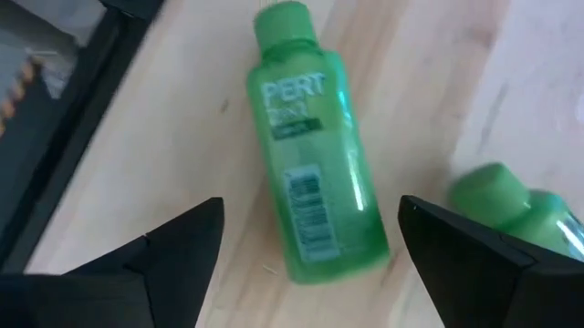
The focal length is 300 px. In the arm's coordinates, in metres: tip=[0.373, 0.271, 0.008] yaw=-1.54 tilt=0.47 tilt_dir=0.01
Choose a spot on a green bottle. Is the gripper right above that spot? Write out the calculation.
Green bottle: pixel (331, 224)
Spot straight below the gripper: (318, 213)
Offset right in the image ≈ 0.003 m
Offset up in the image ≈ -0.003 m
Image right, in the arm's axes = (cos(yaw), sin(yaw)) = (cos(-1.54), sin(-1.54)) = (0.031, -1.000)
Image up, in the arm's axes = (-sin(yaw), cos(yaw)) = (1.000, 0.031)
Move = offset right × image right + offset up × image up = 0.003 × (0.031, -1.000) + (-0.003) × (1.000, 0.031) = (-0.003, -0.003) m
Target = tip + move = (0.373, 0.271) + (-0.003, -0.003) = (0.370, 0.268) m
Distance to move = √((-0.003)² + (-0.003)²) = 0.004 m
Lined up (within 0.02 m)? 0.004 < 0.02, so yes
